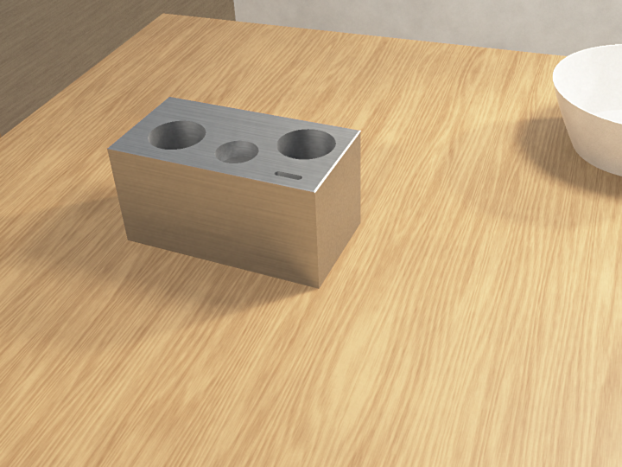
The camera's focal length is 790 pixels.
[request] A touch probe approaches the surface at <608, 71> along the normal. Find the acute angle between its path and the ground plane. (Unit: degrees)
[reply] 22
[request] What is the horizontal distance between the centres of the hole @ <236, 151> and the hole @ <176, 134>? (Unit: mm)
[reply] 43
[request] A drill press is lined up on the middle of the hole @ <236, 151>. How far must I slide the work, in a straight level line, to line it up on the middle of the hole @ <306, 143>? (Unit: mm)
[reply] 40
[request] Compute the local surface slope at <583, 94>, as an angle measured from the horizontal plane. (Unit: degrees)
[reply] 66
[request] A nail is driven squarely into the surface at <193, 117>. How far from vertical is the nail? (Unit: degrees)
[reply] 1
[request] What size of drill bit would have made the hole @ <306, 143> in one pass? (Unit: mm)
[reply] 35
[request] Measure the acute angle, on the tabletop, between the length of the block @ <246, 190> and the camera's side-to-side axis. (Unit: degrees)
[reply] 23
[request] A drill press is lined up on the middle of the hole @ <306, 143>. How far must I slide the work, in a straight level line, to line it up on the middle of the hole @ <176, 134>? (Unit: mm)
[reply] 79
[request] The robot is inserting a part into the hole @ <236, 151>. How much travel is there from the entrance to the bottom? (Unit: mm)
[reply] 11
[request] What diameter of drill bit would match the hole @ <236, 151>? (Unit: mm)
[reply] 25
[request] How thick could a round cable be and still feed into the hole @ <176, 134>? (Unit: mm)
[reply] 35
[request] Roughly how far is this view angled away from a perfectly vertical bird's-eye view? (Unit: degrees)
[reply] 53
